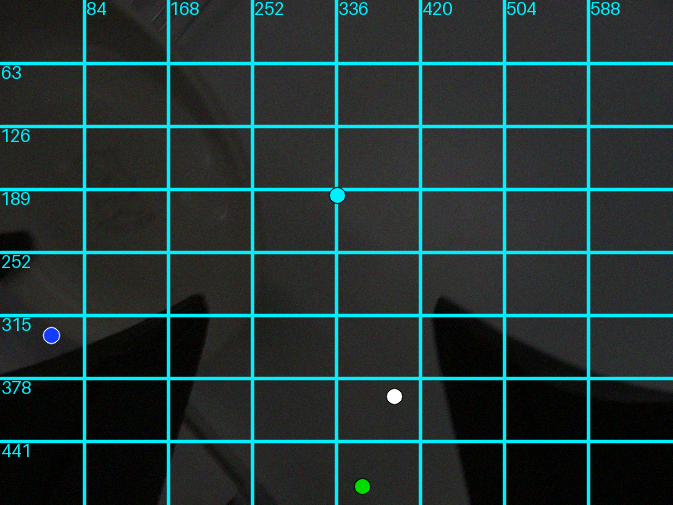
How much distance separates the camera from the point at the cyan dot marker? It's roughly 46.3 cm from the lens.
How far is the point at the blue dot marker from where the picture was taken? Looks like 50.9 cm.
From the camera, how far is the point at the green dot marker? It's about 43.6 cm away.
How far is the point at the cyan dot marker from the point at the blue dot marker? I'd say 39.7 cm.
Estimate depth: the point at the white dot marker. That's 43.6 cm.
